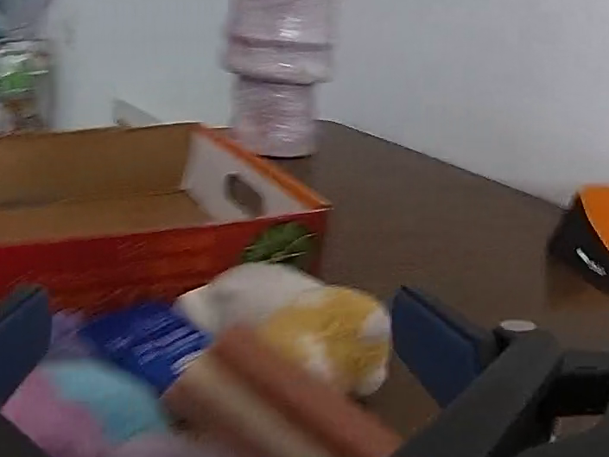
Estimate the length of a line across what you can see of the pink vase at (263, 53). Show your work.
True size ≈ 12.8 cm
Endpoints: (225, 51), (332, 59)
Size in pixels = sqrt((332 - 225)^2 + (59 - 51)^2) = 107 px
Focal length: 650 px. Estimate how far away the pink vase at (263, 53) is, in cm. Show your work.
Depth = focal length * true size / size in pixels = 650 * 12.8 / 107 = 77.8 cm
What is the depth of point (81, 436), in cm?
18.1
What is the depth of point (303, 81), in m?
0.751
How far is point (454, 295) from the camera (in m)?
0.447
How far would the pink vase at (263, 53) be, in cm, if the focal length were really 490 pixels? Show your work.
Depth = focal length * true size / size in pixels = 490 * 12.8 / 107 = 58.6 cm
